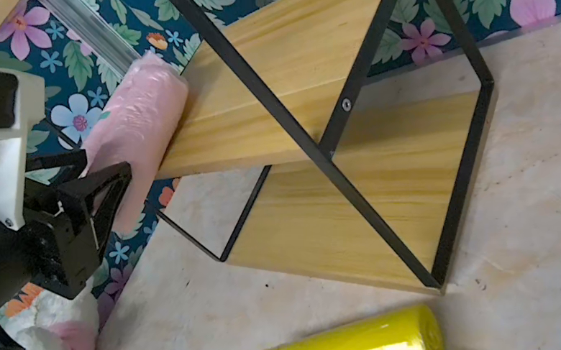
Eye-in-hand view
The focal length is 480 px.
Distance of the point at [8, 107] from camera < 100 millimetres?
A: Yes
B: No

B

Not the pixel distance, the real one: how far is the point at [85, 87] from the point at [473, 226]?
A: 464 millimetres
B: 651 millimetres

B

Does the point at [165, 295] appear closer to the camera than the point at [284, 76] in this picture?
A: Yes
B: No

B

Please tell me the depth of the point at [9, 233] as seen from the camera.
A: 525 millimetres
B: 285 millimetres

B

